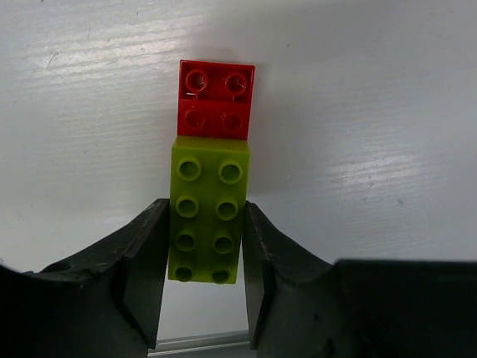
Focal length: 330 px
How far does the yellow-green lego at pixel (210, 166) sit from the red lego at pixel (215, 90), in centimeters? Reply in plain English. The red lego at pixel (215, 90) and the yellow-green lego at pixel (210, 166) are 3.3 cm apart.
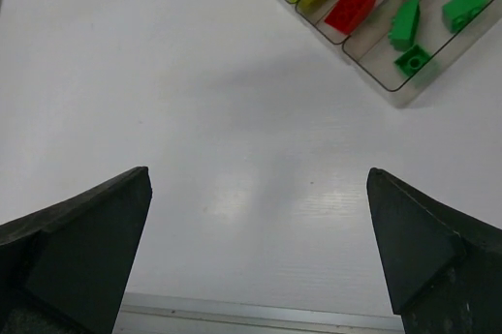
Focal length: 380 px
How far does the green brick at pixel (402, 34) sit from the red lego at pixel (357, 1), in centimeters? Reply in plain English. The red lego at pixel (357, 1) and the green brick at pixel (402, 34) are 7.5 cm apart.
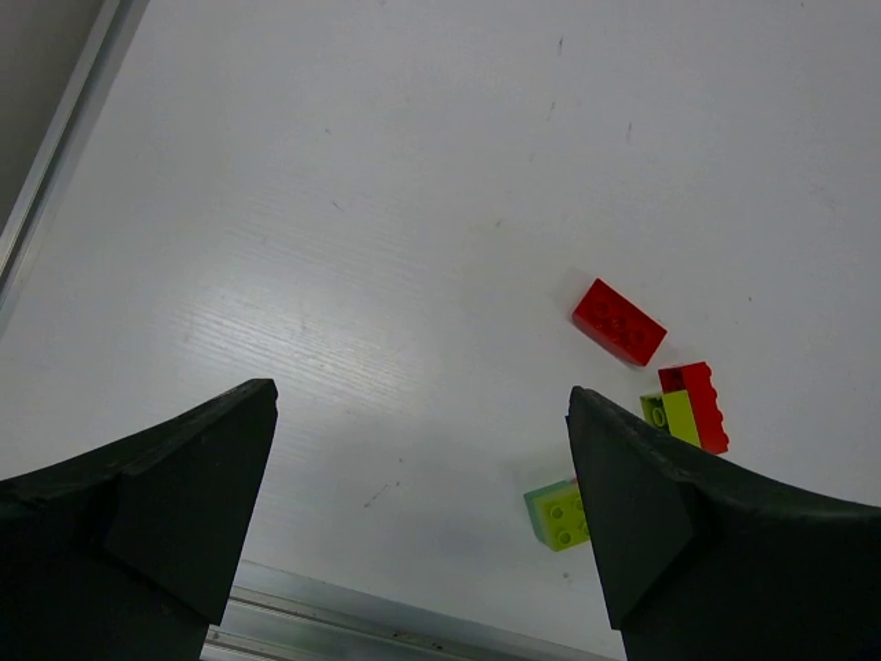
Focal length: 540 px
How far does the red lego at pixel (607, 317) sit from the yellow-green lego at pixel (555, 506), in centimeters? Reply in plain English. The yellow-green lego at pixel (555, 506) and the red lego at pixel (607, 317) are 13.4 cm apart.
